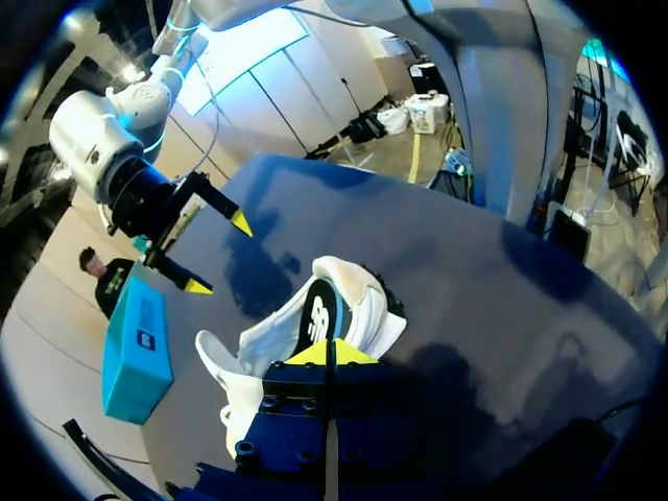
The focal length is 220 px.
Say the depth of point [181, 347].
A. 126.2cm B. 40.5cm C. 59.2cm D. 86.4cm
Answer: B
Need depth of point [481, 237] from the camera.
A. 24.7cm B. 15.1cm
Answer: A
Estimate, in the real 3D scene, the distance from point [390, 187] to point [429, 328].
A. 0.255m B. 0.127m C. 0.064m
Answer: A
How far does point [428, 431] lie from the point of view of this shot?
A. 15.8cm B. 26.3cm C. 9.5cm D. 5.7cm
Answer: A
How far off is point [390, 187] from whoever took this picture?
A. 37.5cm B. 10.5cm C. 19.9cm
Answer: A
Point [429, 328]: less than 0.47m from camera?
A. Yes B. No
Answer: A
